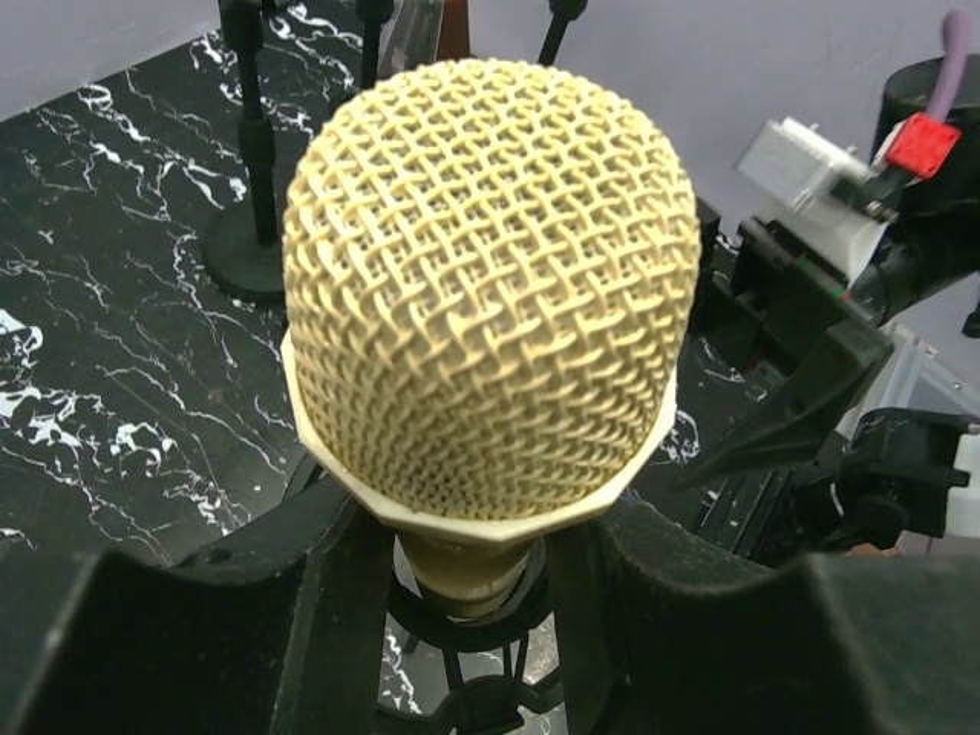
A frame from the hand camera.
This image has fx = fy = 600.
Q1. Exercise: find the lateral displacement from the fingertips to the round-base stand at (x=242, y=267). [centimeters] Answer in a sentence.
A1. My estimate is 19.7 centimeters to the left.

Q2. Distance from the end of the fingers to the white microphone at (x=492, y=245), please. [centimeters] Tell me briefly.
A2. Looks like 9.6 centimeters.

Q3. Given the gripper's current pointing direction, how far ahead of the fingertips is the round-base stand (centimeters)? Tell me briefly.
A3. 30.7 centimeters forward.

